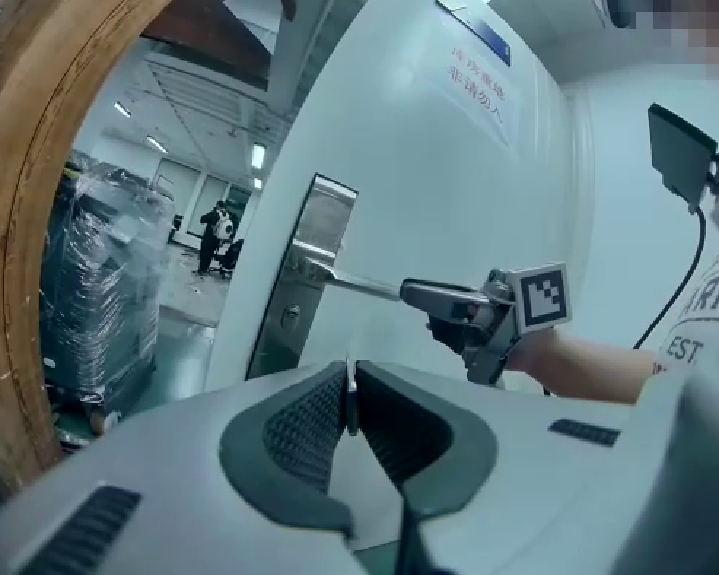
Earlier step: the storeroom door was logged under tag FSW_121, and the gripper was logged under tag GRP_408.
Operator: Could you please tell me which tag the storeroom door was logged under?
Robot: FSW_121
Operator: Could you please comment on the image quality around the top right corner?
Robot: The top right corner is pixelated, so the details there are hidden.
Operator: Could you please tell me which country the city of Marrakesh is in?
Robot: Morocco
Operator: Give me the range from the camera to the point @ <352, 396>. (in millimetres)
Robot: Approximately 107 mm
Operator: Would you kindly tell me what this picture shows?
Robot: A wide-angle view from a gripper shows a pale door with a metal handle being held by another hand-held device, with a room containing a plastic-wrapped stack and a person in the background.
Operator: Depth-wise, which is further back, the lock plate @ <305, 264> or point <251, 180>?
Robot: Point <251, 180>
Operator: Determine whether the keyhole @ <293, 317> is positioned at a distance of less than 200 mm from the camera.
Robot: No
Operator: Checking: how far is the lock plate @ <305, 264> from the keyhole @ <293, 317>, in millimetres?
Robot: Approximately 79 mm
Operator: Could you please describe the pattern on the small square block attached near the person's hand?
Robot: It has a black-and-white, blocky square marker pattern on it.
